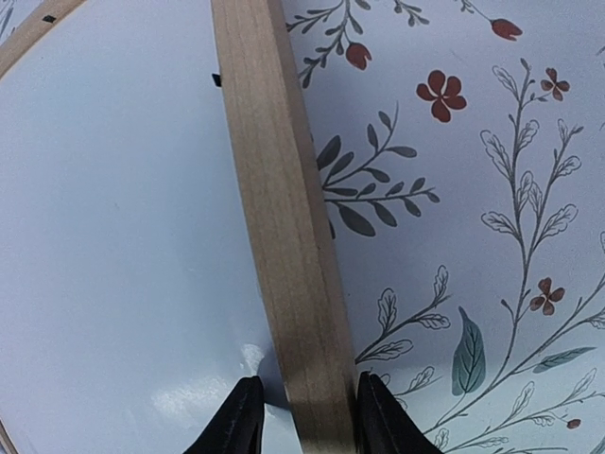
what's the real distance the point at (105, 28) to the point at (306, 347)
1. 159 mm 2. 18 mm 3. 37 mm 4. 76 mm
1
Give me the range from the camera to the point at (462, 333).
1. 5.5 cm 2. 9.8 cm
2
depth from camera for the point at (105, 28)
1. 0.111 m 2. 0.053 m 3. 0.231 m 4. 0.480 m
1
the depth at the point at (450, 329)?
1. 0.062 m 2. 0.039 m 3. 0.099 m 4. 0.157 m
3
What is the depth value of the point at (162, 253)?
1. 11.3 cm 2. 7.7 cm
1
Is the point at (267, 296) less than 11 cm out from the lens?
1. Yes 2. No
1
